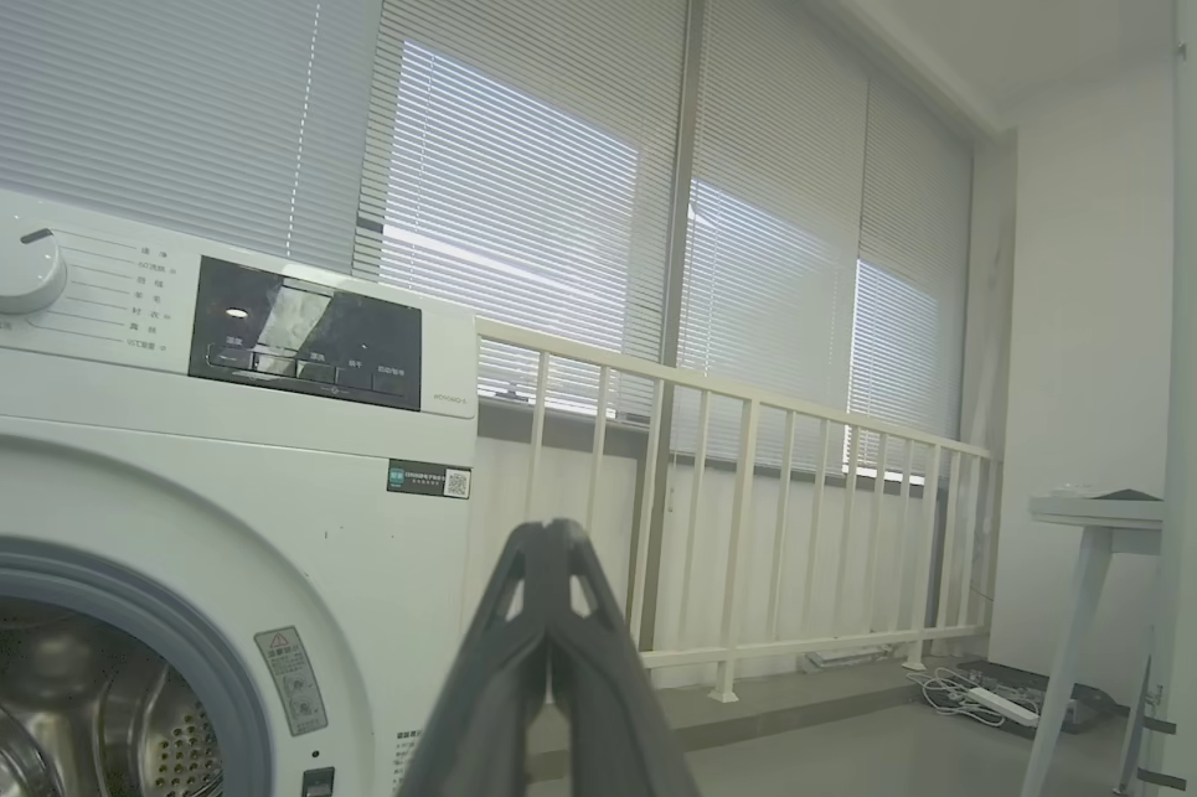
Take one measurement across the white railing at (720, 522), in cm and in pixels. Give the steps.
Real size ≈ 77.7 cm
Edges: (685, 664), (755, 387)
Size in pixels = √((755 − 685)² + (664 − 387)²) = 286 px
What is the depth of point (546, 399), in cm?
142.1
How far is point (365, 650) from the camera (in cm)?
41.8
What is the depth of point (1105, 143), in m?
2.293
